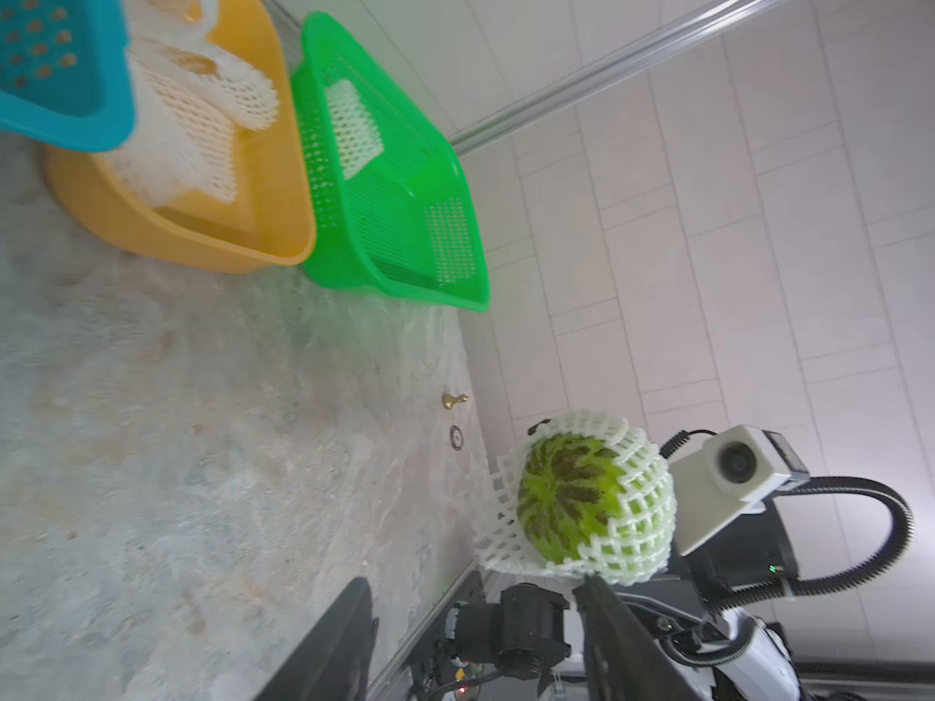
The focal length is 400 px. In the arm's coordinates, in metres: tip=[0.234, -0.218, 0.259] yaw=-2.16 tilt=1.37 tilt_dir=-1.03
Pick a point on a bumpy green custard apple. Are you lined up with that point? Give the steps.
Bumpy green custard apple: pixel (569, 481)
Spot straight below the gripper: (4, 626)
Offset right in the picture ≈ 0.085 m
Offset up in the picture ≈ 0.052 m
Picture right, in the arm's axes = (cos(yaw), sin(yaw)) = (cos(-2.16), sin(-2.16)) = (-0.556, -0.831)
Picture up, in the arm's axes = (-sin(yaw), cos(yaw)) = (0.831, -0.556)
Move = offset right × picture right + offset up × picture up = 0.085 × (-0.556, -0.831) + 0.052 × (0.831, -0.556) = (-0.004, -0.100) m
Target = tip + move = (0.234, -0.218) + (-0.004, -0.100) = (0.230, -0.318) m
Distance to move = √((-0.004)² + (-0.100)²) = 0.100 m
Lined up (within 0.02 m)? 0.100 ≥ 0.02, so no
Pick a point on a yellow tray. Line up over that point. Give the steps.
Yellow tray: pixel (258, 232)
Spot straight below the gripper: (4, 626)
Offset right in the picture ≈ 0.016 m
Offset up in the picture ≈ 0.275 m
Picture right, in the arm's axes = (cos(yaw), sin(yaw)) = (cos(-2.16), sin(-2.16)) = (-0.556, -0.831)
Picture up, in the arm's axes = (-sin(yaw), cos(yaw)) = (0.831, -0.556)
Move = offset right × picture right + offset up × picture up = 0.016 × (-0.556, -0.831) + 0.275 × (0.831, -0.556) = (0.220, -0.166) m
Target = tip + move = (0.234, -0.218) + (0.220, -0.166) = (0.454, -0.384) m
Distance to move = √(0.220² + (-0.166)²) = 0.276 m
Lined up already (within 0.02 m)? 0.276 ≥ 0.02, so no
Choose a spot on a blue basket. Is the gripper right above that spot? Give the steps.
Blue basket: pixel (26, 52)
Spot straight below the gripper: (4, 626)
Offset right in the picture ≈ -0.124 m, after correcting for the viewing angle (in raw pixels, the point is right of the landing spot)
Offset up in the picture ≈ 0.201 m
Picture right, in the arm's axes = (cos(yaw), sin(yaw)) = (cos(-2.16), sin(-2.16)) = (-0.556, -0.831)
Picture up, in the arm's axes = (-sin(yaw), cos(yaw)) = (0.831, -0.556)
Move = offset right × picture right + offset up × picture up = -0.124 × (-0.556, -0.831) + 0.201 × (0.831, -0.556) = (0.236, -0.009) m
Target = tip + move = (0.234, -0.218) + (0.236, -0.009) = (0.470, -0.227) m
Distance to move = √(0.236² + (-0.009)²) = 0.236 m
Lined up (within 0.02 m)? 0.236 ≥ 0.02, so no
